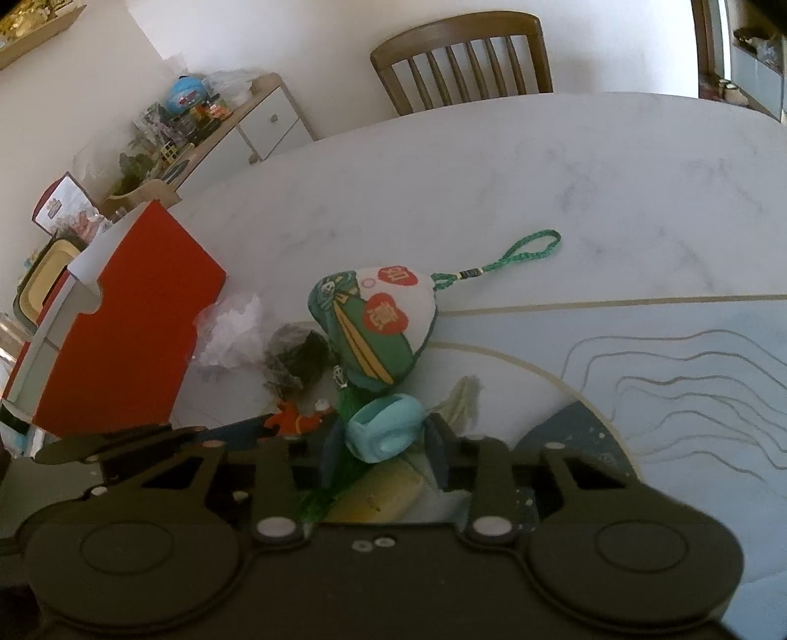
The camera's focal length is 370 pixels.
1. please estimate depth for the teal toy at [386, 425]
I'd say 12.7 cm.
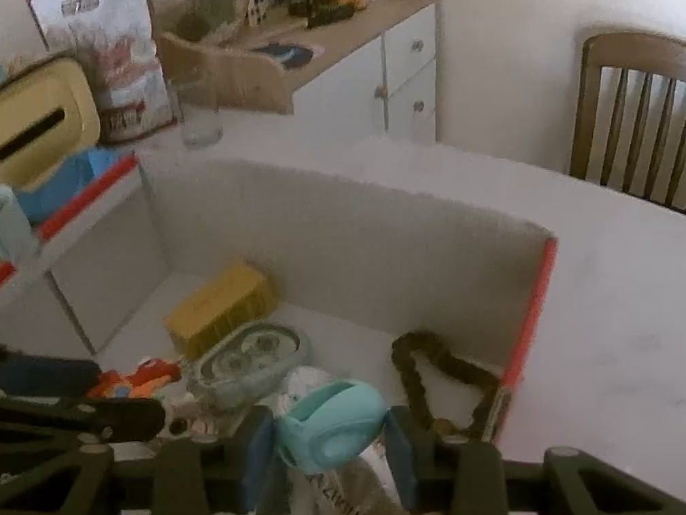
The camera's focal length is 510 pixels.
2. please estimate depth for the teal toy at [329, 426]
I'd say 12.5 cm.
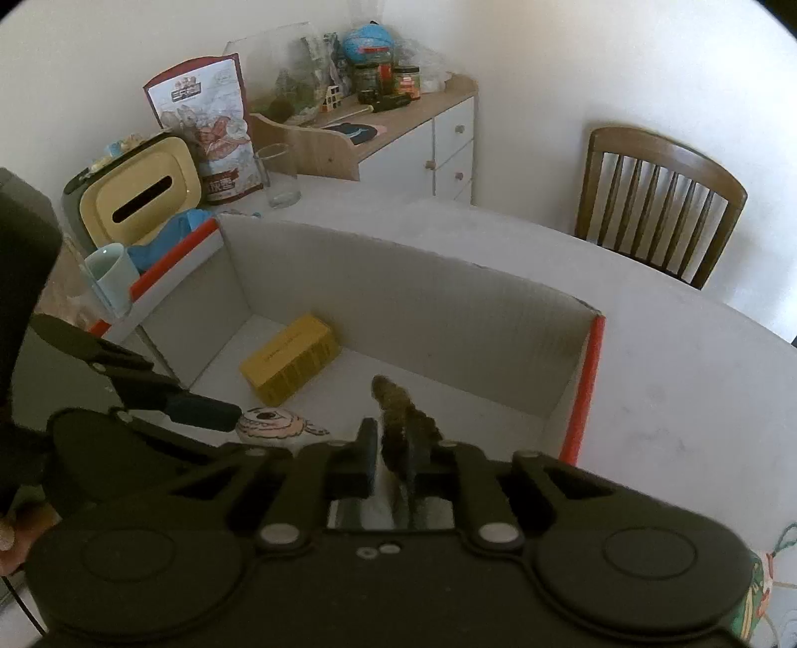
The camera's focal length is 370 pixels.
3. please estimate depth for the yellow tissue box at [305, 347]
I'd say 25.8 cm.
